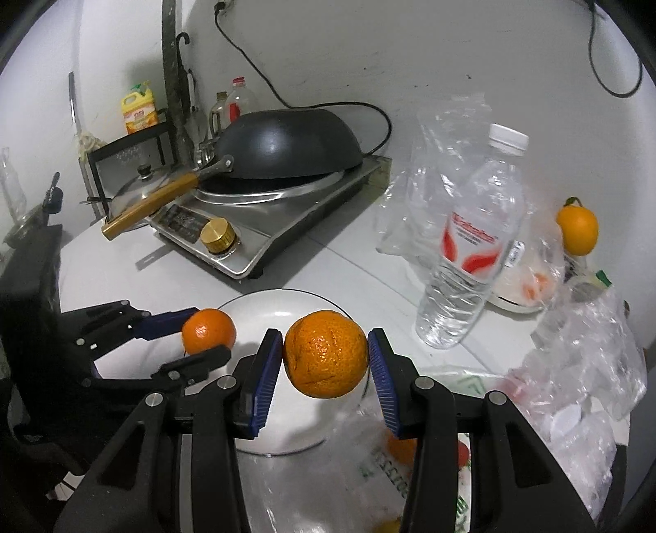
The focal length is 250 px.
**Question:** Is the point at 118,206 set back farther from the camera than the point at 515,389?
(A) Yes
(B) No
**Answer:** (A)

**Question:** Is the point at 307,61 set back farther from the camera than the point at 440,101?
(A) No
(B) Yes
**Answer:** (B)

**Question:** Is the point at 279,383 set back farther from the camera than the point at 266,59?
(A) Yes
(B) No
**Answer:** (B)

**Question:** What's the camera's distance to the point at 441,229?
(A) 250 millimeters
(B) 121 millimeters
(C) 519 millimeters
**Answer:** (A)

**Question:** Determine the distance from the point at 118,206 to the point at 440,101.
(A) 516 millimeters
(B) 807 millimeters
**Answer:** (B)

